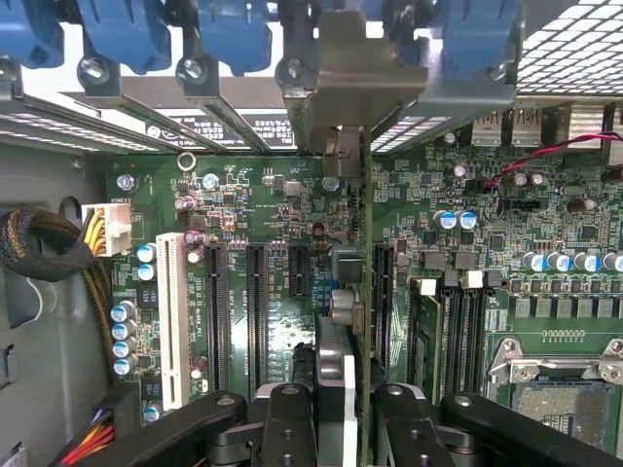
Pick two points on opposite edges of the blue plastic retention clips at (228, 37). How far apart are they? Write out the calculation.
Actual span ≈ 1.2 cm
Endpoints: (201, 37), (271, 37)
Span in pixels = 271 - 201 = 70 px
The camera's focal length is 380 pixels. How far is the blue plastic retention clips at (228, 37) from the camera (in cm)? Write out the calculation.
Depth = focal length · actual span / span in pixels = 380 · 1.2 / 70 = 6.5 cm
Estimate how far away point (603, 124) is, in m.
0.158
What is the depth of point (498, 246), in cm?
18.9
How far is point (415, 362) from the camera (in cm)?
19.4
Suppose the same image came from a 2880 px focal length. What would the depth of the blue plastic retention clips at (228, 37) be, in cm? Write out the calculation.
Depth = focal length · actual span / span in pixels = 2880 · 1.2 / 70 = 49.4 cm
